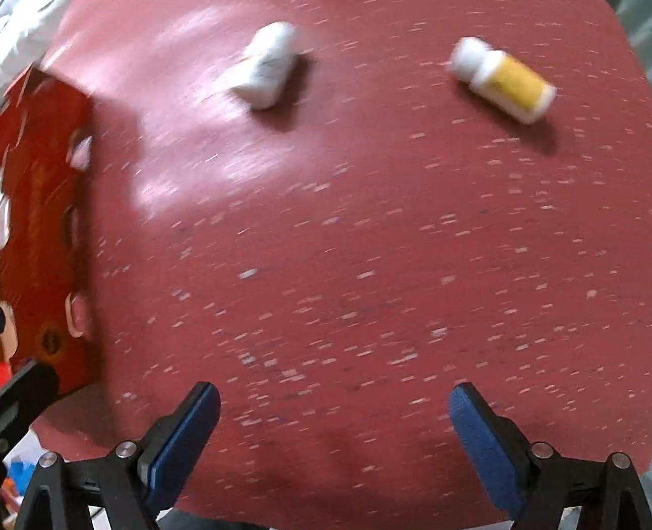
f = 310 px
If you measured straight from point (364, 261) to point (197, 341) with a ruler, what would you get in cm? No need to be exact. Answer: approx. 13 centimeters
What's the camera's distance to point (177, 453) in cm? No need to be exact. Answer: approx. 7 centimeters
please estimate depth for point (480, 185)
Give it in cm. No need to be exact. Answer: approx. 18 centimeters
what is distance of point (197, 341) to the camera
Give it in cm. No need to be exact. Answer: approx. 20 centimeters
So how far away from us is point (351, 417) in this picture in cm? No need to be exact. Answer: approx. 19 centimeters
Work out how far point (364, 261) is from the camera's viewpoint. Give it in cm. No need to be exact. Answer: approx. 19 centimeters
